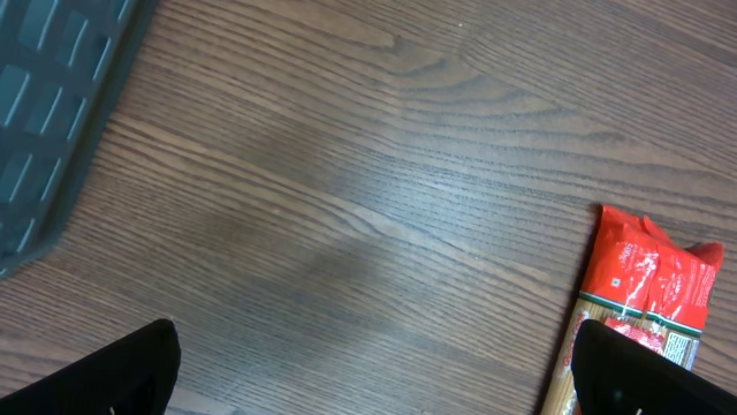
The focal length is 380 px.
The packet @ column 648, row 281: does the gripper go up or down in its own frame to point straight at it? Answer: Down
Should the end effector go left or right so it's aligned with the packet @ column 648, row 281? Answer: Right
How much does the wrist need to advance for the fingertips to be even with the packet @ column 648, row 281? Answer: 0.131 meters
